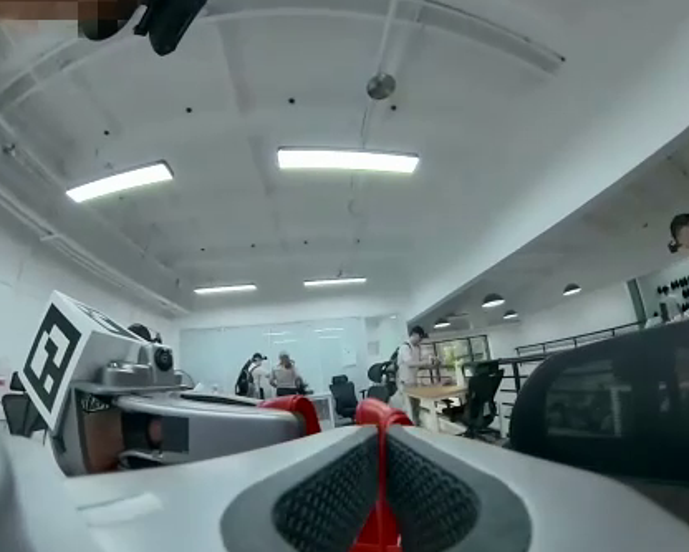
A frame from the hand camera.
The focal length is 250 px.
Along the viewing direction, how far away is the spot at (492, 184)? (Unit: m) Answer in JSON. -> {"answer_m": 2.8}
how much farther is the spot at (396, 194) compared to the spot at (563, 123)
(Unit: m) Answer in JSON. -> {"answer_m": 2.2}
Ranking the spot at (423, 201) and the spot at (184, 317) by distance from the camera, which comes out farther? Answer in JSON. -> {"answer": "spot at (184, 317)"}
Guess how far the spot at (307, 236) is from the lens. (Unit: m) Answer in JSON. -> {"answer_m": 4.9}
